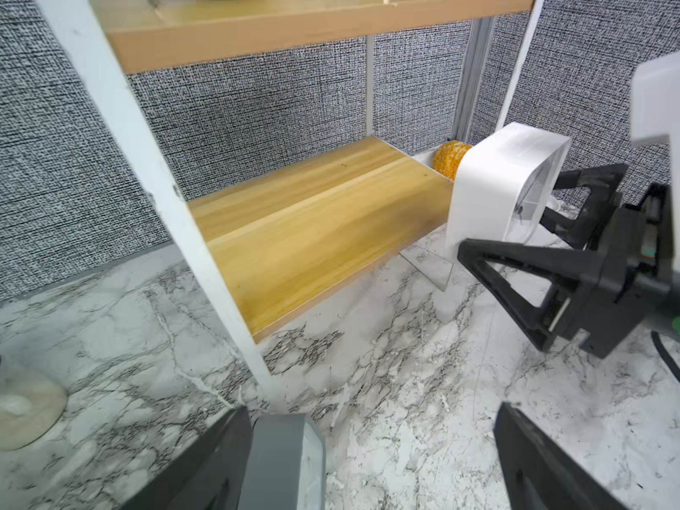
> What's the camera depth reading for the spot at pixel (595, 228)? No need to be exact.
19 cm
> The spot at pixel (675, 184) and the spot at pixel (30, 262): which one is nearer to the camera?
the spot at pixel (675, 184)
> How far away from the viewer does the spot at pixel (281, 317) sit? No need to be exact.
23 cm
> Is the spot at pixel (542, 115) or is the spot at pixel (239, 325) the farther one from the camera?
the spot at pixel (542, 115)
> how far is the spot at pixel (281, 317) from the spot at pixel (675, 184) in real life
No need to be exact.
25 cm
